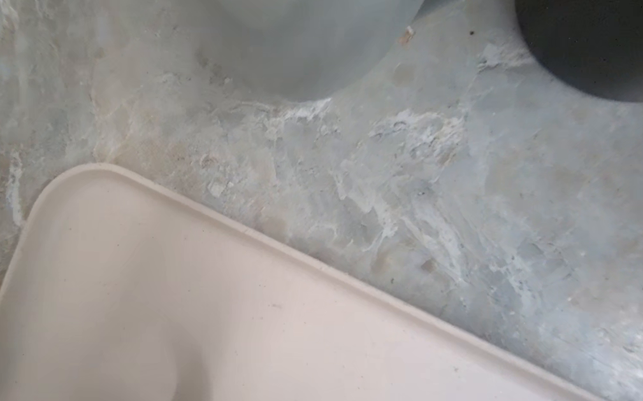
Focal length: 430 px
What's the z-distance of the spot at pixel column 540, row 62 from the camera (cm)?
18
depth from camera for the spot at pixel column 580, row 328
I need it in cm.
17
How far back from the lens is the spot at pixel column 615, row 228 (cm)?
18
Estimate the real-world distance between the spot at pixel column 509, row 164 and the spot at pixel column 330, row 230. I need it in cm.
7
